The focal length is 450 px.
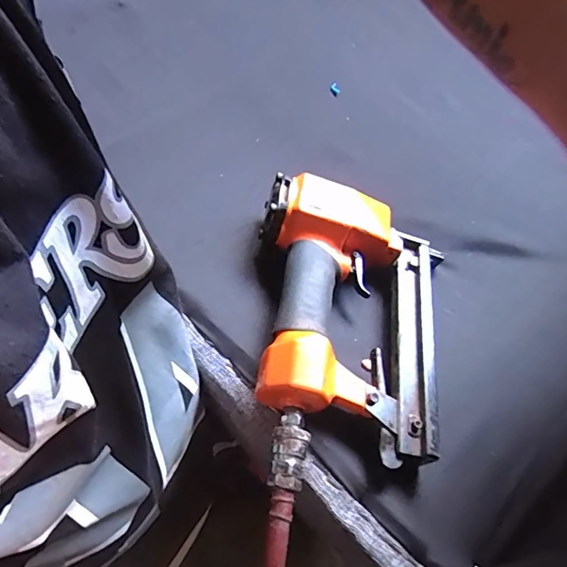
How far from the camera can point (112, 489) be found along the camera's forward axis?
273 millimetres

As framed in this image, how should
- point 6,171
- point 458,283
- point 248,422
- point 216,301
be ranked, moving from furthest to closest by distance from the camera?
point 458,283
point 216,301
point 248,422
point 6,171

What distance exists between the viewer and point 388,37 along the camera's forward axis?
0.531m

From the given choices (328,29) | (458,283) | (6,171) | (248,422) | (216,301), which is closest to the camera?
(6,171)

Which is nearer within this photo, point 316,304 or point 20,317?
point 20,317

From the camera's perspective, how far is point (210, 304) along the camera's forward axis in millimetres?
369

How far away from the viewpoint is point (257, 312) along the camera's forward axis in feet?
1.202

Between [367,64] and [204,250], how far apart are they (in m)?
0.298

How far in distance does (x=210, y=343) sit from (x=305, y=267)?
95 millimetres

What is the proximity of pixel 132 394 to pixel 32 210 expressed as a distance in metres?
0.137

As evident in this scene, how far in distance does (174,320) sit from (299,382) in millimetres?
100

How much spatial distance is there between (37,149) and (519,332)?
1.228 ft

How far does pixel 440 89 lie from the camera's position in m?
0.494

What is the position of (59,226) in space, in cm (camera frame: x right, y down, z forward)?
(-11.4, -2.9, 22.7)

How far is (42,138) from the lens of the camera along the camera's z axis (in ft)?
0.646

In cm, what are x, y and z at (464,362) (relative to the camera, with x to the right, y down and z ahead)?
(15.4, 6.8, 38.2)

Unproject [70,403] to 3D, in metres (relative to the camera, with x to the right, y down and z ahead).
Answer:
(-0.102, 0.058, 0.215)

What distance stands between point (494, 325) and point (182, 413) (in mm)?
270

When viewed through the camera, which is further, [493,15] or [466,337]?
[466,337]

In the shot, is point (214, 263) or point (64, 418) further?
point (214, 263)

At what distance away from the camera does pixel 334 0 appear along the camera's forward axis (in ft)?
1.790

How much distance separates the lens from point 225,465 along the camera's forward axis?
0.481 meters

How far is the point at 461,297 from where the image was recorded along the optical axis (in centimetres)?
40.6
